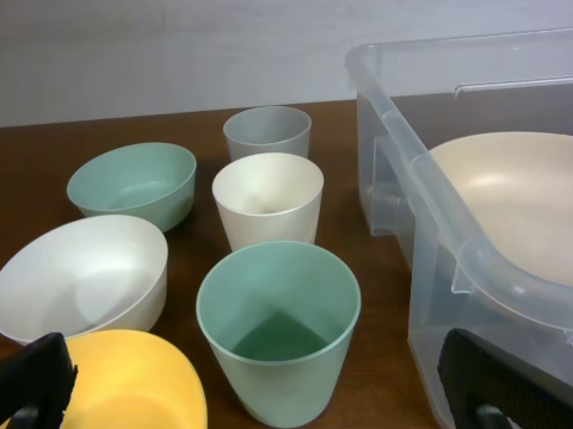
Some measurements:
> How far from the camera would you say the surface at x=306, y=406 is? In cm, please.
Roughly 19.9 cm from the viewpoint.
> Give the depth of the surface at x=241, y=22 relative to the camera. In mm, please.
Close to 521 mm.
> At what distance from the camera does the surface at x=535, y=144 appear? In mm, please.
That's 341 mm.
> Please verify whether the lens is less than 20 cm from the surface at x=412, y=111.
no
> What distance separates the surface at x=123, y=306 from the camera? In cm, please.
It's roughly 28.3 cm from the lens.
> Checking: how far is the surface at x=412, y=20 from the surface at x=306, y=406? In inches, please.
They're about 20.2 in apart.
